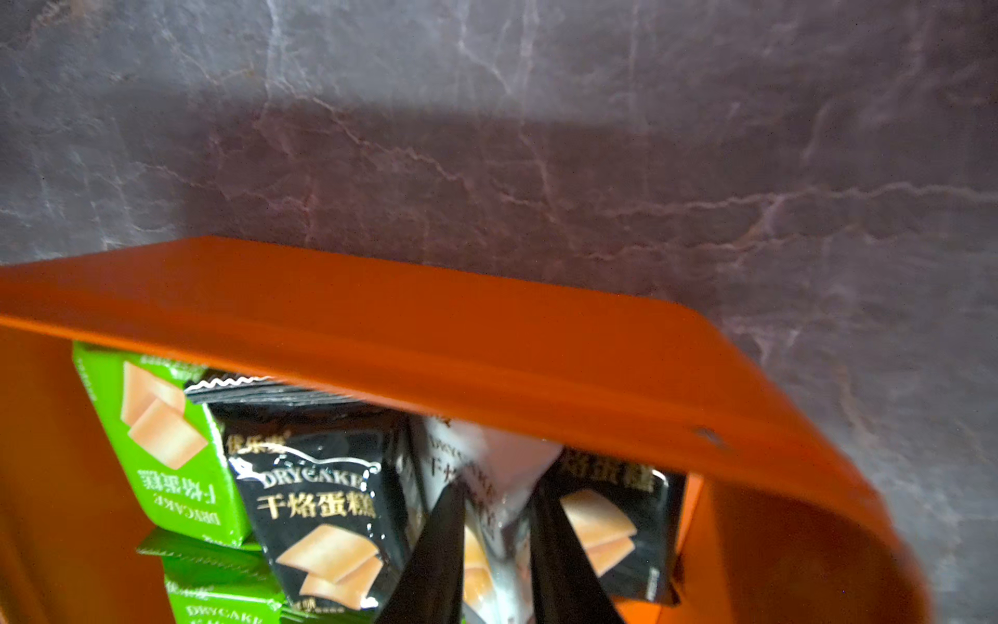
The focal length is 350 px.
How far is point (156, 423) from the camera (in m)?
0.10
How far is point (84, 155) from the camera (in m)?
0.12
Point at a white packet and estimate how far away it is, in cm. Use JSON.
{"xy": [452, 458], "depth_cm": 8.8}
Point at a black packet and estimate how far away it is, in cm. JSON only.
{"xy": [320, 464], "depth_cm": 8.8}
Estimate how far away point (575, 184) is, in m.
0.09
